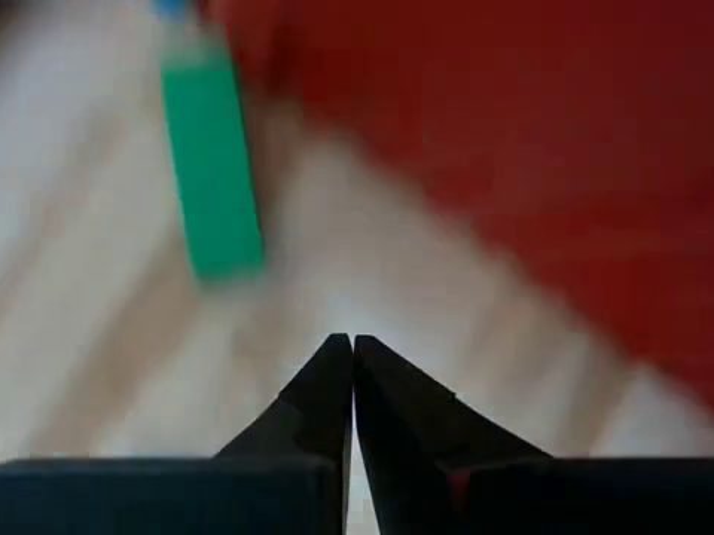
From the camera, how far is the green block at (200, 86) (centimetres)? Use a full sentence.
The estimated depth of the green block at (200, 86) from the camera is 18.7 cm.

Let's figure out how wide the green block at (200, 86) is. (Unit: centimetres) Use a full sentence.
The span of the green block at (200, 86) from edge to edge is 2.9 cm.

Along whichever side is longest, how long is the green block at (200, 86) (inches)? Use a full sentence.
From one end to the other, the green block at (200, 86) is roughly 3.5 in.

